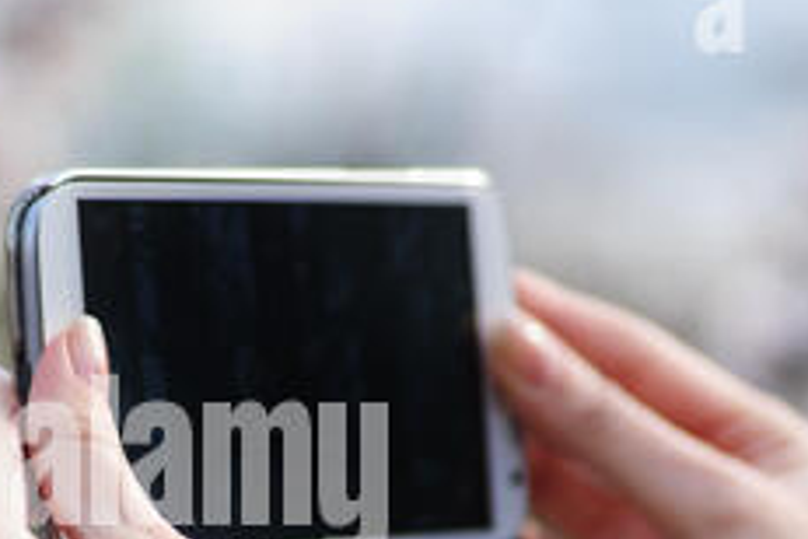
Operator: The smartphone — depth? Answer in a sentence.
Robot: That's 24.2 inches.
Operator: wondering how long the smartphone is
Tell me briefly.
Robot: Best guess, 6.4 inches.
